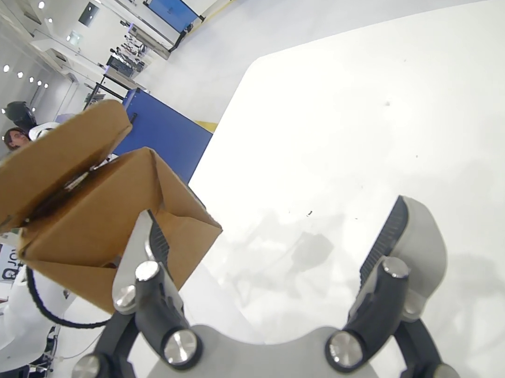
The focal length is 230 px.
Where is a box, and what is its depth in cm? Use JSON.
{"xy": [76, 213], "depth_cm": 10.8}
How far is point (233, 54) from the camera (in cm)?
270.5
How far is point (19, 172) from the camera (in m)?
0.086
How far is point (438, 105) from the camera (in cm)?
28.9
